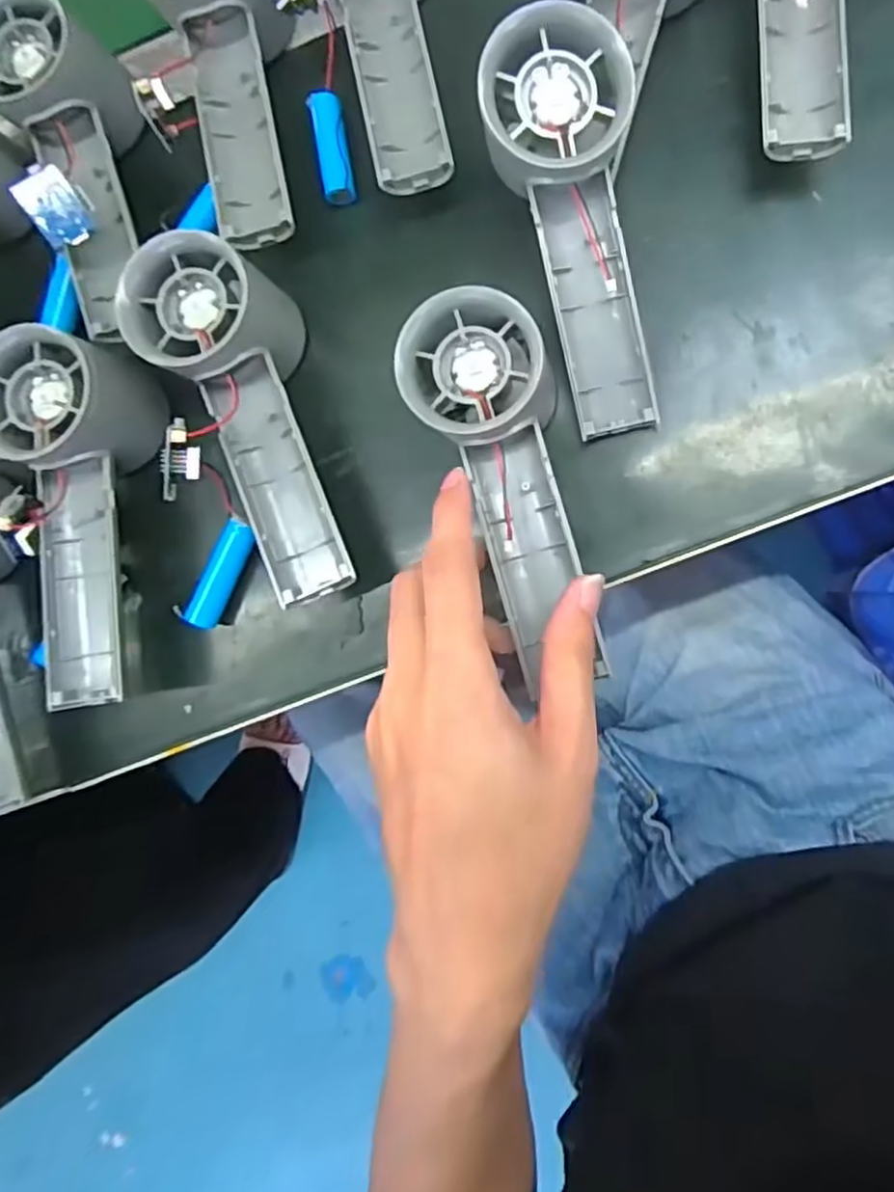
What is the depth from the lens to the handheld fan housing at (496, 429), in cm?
29.1
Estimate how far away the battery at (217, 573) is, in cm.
32.0
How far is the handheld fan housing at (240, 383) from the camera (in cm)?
30.5
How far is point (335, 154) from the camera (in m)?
0.330
